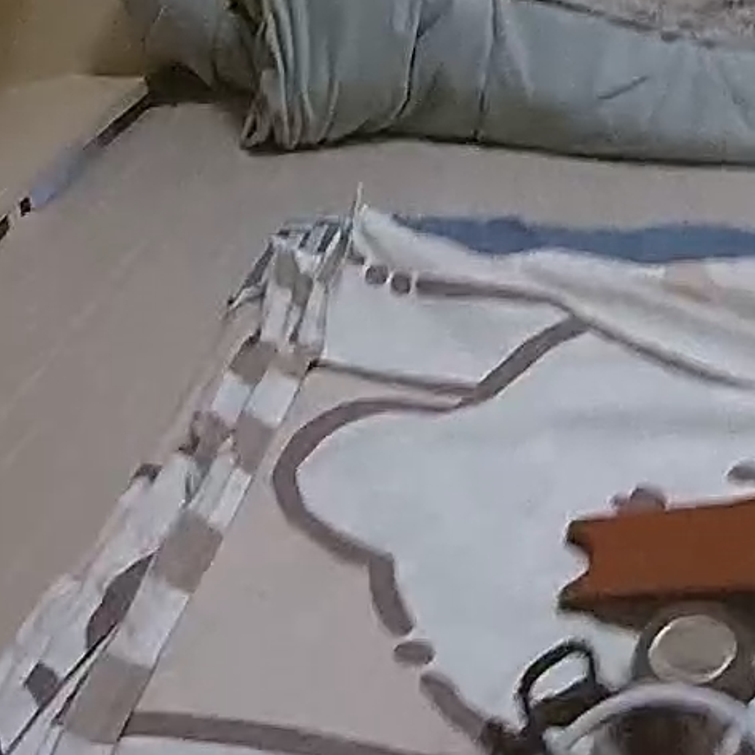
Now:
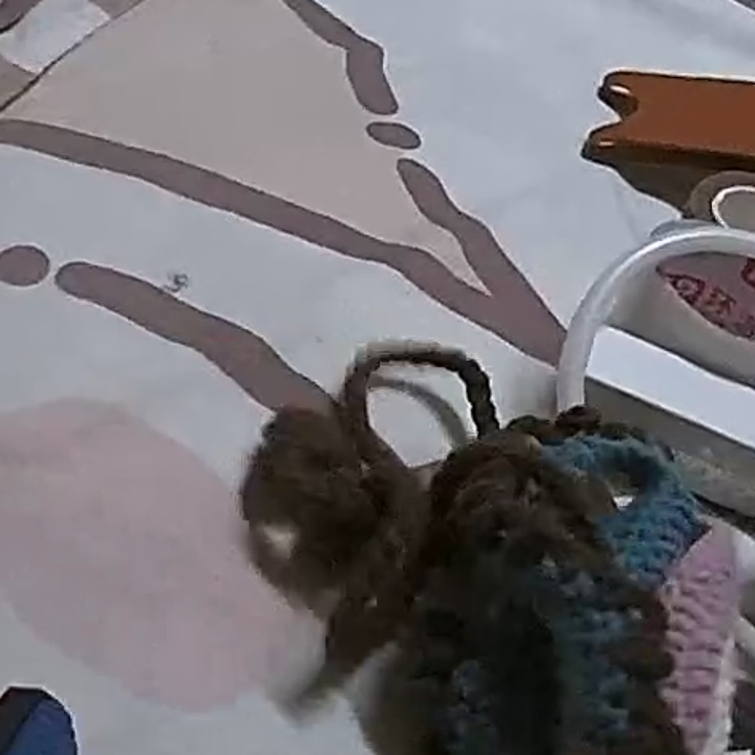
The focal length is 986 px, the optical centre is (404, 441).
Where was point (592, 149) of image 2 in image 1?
[565, 603]
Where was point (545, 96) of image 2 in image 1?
[523, 563]
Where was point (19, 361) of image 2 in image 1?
out of view
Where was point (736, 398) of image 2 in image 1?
out of view
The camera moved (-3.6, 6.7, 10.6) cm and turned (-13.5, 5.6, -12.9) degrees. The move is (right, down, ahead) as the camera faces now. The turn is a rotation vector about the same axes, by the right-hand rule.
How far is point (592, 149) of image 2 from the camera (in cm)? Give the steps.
Match in image 1: (565, 603)
Lens distortion: too large to triangulate
Depth by eye ≈ 27.3 cm
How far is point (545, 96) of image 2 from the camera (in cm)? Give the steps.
Match in image 1: (523, 563)
Lens distortion: too large to triangulate
Depth by eye ≈ 28.7 cm
